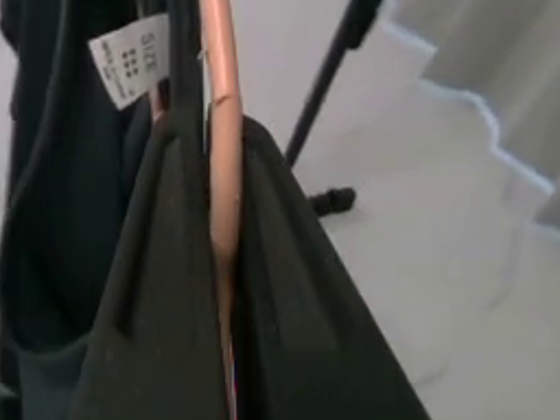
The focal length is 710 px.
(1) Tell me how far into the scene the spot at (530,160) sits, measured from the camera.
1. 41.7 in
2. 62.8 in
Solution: 2
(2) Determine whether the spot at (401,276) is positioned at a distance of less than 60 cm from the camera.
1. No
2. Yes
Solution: 1
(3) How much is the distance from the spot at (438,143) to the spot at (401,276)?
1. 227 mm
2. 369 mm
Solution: 2
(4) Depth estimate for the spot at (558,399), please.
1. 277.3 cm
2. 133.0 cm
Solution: 2
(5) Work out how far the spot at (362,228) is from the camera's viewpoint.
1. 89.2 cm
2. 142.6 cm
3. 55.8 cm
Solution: 2
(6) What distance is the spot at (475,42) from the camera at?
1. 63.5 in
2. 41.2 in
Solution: 1
